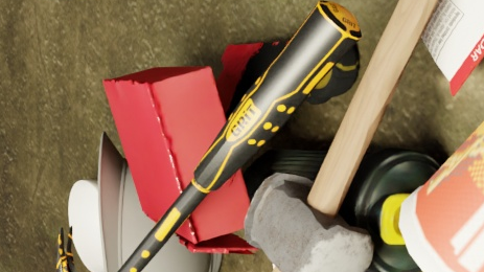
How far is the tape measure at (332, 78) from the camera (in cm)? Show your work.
Opposite edges: (359, 43), (310, 104)
Real size: about 6.5 cm
Apparent size = sqrt((359 - 310)^2 + (104 - 43)^2) = 78 px
Focal length: about 960 px
Distance = focal length * real size / apparent size = 960 * 6.5 / 78 = 80.0 cm
